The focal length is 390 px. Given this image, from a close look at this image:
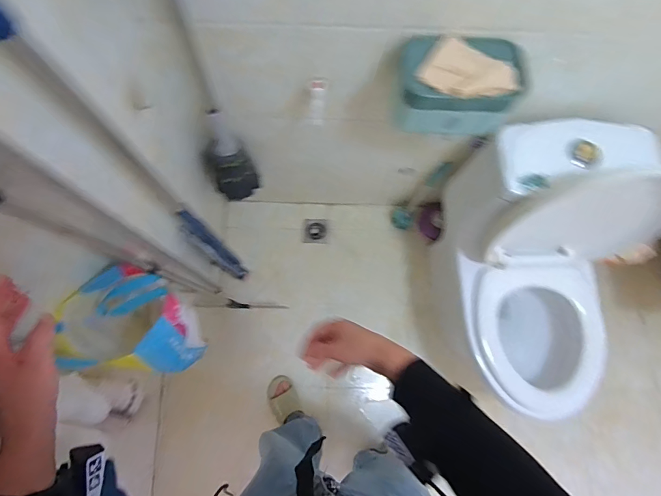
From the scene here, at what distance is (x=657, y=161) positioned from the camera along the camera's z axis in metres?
0.927

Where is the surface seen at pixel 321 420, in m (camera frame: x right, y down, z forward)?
(-0.037, 0.612, 1.374)

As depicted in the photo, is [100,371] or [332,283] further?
[332,283]

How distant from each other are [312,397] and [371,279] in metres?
0.491

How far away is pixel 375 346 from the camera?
0.474 m

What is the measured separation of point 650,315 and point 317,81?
1577 millimetres

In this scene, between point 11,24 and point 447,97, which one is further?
point 447,97

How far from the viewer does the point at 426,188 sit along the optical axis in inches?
54.44

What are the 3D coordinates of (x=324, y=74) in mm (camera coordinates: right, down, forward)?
(-15, -379, 847)

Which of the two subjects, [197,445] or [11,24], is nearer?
[11,24]

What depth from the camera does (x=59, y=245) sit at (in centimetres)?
68.3

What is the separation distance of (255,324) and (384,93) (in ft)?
3.148

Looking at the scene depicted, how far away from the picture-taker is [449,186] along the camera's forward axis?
4.078 feet

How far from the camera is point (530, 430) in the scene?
1405 millimetres

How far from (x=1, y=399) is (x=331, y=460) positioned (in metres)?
1.169

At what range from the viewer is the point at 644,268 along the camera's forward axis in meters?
1.532

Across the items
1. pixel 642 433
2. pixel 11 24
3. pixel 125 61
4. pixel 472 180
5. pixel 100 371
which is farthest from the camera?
pixel 642 433

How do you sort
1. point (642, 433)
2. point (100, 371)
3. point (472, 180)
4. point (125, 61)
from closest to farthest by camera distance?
point (125, 61) < point (100, 371) < point (472, 180) < point (642, 433)

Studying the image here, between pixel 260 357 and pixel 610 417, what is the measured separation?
1388 mm

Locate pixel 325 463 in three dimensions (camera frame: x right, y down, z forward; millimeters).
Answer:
(-21, 727, 1307)

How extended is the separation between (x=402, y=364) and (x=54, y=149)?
0.493m

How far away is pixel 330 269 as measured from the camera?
1547 mm

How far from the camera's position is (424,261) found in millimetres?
1550
